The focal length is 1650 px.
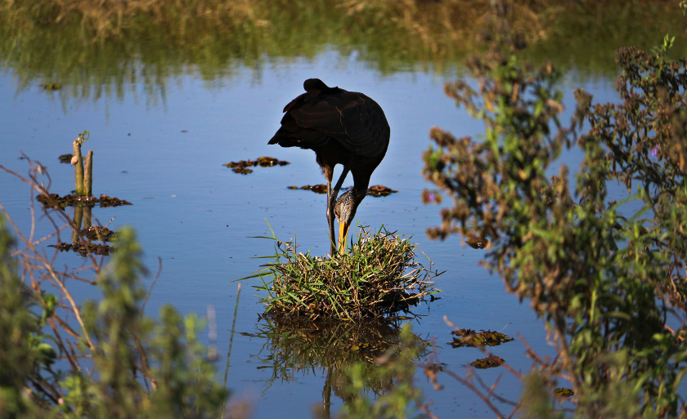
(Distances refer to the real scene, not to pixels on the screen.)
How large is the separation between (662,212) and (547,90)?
1.86 m

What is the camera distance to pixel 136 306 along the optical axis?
4480mm

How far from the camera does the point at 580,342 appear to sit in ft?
18.1

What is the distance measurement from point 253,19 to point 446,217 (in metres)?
32.1

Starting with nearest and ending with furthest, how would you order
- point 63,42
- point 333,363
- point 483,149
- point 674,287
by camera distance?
point 483,149
point 674,287
point 333,363
point 63,42

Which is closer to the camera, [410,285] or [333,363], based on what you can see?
[333,363]

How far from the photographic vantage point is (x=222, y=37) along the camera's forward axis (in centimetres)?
3375

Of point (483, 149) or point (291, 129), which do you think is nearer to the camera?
point (483, 149)

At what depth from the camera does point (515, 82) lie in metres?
5.34

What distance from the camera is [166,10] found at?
126 ft

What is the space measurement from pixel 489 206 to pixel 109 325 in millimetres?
1568

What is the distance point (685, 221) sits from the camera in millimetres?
6355

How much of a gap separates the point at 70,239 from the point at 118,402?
8974 mm

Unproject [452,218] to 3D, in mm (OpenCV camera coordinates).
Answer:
(365, 30, 5500)

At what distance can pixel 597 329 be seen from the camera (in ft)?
18.9

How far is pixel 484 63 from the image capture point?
17.7ft

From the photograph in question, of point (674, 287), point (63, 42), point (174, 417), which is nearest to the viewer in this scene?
point (174, 417)

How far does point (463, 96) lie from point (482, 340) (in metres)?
4.77

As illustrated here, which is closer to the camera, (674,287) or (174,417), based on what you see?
(174,417)

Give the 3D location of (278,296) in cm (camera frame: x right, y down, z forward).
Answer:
(-43, 57, 1089)

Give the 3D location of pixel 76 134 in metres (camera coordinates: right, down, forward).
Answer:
(-3.25, -0.92, 20.06)

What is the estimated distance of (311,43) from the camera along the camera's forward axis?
33.3m

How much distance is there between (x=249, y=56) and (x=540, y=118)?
26.0 m
